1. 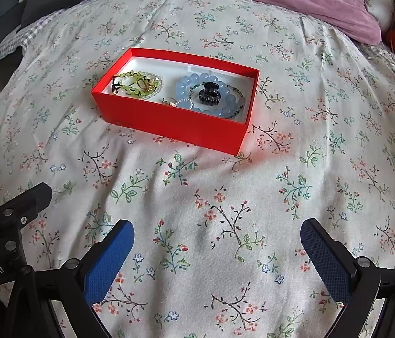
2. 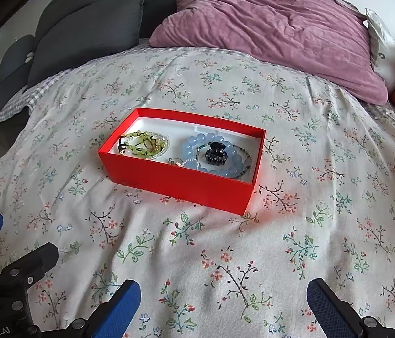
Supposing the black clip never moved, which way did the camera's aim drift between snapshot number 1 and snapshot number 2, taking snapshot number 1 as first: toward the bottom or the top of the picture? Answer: the top
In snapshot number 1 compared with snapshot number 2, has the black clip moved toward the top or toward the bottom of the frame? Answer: toward the top
